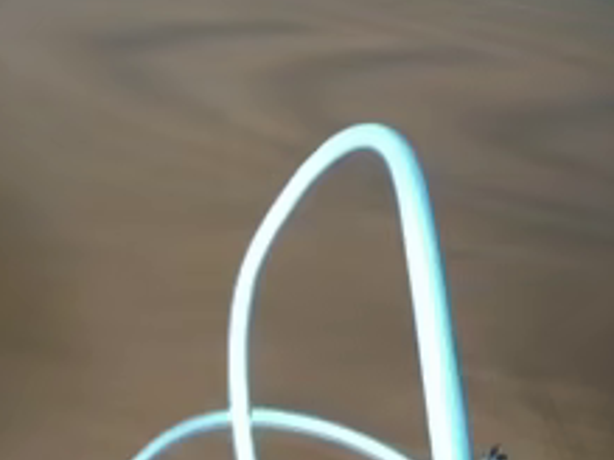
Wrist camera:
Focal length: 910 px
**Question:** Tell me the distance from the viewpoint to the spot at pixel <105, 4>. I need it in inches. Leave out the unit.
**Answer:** 19

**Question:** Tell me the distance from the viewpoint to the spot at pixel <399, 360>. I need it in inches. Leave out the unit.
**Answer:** 15

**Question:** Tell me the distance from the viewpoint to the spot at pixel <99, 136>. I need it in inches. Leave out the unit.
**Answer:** 17

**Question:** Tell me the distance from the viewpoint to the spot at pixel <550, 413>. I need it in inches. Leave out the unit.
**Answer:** 14

